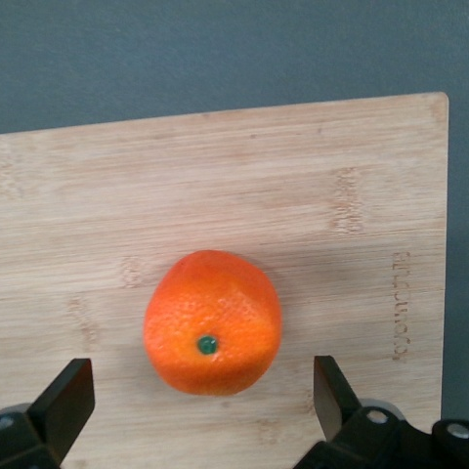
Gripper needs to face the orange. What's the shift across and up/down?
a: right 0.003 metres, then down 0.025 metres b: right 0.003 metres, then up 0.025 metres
b
